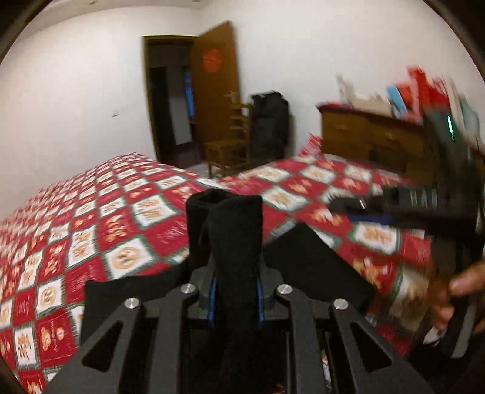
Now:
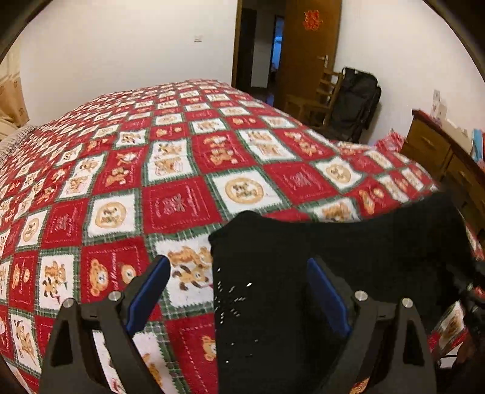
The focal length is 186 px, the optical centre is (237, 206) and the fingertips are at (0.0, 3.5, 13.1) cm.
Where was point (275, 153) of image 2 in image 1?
[157, 215]
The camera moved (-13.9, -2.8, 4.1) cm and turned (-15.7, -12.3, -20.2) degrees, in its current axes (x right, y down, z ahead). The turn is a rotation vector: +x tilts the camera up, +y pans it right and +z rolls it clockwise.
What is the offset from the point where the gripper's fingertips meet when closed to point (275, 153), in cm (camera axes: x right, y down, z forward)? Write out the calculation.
In image 1: (157, 215)
Lens distortion: too large to triangulate
Depth by eye ≈ 33.7 cm
Right of the camera ≈ 7.3 cm
Down from the camera ≈ -10.1 cm
From the fingertips = (right, down, depth) - fingertips = (7.3, -10.1, 33.7) - (0.0, 3.5, 13.1) = (7.3, -13.6, 20.6) cm
Between the fingers? no
